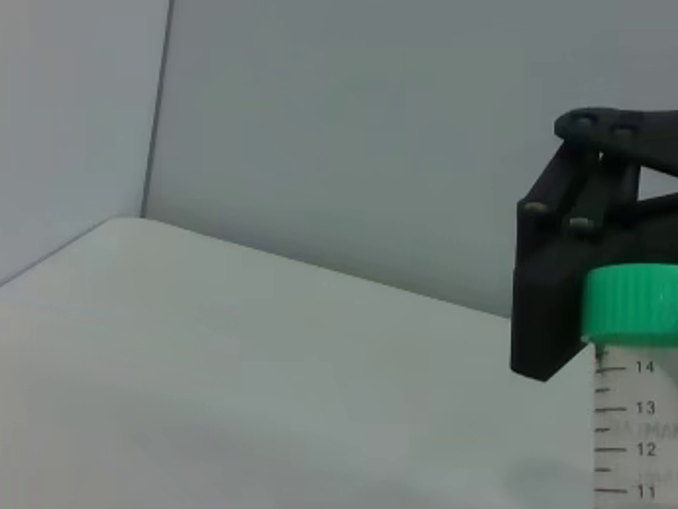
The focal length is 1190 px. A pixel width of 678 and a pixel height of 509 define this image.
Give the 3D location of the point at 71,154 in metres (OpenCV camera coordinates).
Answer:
(-0.153, -0.058, 0.692)

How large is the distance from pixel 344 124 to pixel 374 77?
37mm

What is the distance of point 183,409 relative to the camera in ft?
1.901

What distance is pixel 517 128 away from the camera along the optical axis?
0.748 m

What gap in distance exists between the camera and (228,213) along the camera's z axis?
810 millimetres

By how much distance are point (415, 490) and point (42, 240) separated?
0.894 feet

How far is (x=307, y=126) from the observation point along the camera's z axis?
2.553ft

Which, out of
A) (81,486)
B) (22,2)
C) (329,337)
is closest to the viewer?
(81,486)

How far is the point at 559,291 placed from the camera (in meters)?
0.230

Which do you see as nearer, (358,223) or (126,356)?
(126,356)

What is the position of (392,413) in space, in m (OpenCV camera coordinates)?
(0.028, 0.083, 0.618)

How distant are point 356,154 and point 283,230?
0.246ft

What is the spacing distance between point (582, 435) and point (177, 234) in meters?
0.300

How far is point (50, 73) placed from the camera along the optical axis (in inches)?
25.11

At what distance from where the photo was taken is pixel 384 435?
1.952 ft

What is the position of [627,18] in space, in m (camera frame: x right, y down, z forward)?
(0.171, -0.140, 0.714)

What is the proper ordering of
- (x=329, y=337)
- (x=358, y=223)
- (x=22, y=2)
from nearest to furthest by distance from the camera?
(x=22, y=2), (x=329, y=337), (x=358, y=223)

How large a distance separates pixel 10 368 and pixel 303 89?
0.283 m

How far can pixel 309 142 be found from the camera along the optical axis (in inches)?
30.76

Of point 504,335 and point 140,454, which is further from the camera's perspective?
point 504,335

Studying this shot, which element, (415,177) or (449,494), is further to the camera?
(415,177)

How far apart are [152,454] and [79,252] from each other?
0.223 metres

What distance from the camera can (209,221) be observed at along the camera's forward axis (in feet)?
2.676
